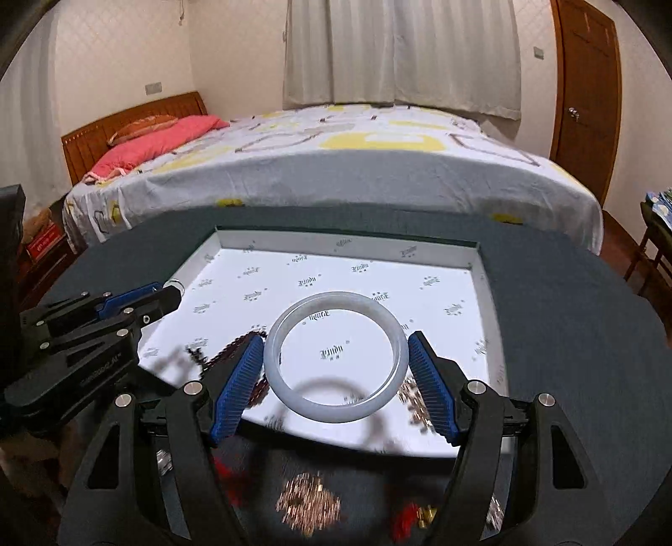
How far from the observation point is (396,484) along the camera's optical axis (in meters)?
0.118

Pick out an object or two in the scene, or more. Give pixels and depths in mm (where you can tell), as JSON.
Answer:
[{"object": "white bangle", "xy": [336, 357]}, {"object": "white-lined box", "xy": [479, 270], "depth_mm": 237}, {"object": "worktop", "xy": [567, 315]}]

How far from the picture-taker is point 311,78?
4.720 feet

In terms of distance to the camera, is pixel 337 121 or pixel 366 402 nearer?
pixel 366 402

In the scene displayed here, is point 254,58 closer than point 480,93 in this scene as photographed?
No

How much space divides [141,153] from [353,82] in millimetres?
1352

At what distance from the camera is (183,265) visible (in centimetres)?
27.2

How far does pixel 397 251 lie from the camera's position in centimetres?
27.8

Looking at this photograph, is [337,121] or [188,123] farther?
[188,123]

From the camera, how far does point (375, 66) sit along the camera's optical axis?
1.286m

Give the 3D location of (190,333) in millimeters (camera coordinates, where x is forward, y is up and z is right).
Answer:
(224, -63, -146)

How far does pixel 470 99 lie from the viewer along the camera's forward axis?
1.250 m

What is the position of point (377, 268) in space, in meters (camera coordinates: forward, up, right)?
(0.280, 0.003, 0.045)

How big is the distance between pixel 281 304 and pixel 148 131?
57.34 inches

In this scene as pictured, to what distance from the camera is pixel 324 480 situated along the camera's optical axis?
0.410 ft

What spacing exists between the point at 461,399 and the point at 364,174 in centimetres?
43.2

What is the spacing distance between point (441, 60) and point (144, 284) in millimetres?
1860

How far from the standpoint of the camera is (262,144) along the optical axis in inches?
25.07
